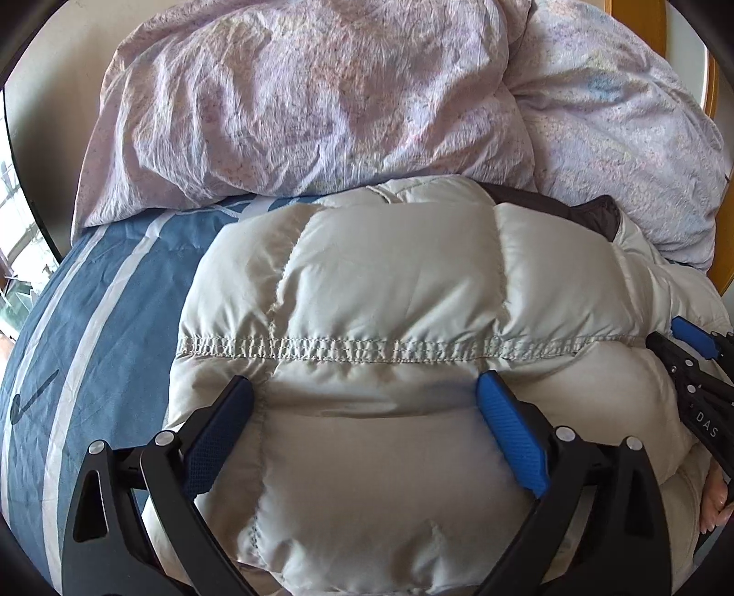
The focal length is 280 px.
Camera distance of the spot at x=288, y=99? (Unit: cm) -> 19.3 centimetres or so.
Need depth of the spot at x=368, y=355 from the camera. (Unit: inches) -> Depth: 4.3 inches.
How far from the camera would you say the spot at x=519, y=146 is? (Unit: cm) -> Depth: 21.9 centimetres.
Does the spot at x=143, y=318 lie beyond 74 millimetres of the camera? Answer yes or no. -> Yes
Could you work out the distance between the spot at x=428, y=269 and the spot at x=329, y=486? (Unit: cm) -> Approximately 9.2 centimetres.
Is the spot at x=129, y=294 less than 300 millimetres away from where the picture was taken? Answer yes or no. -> Yes
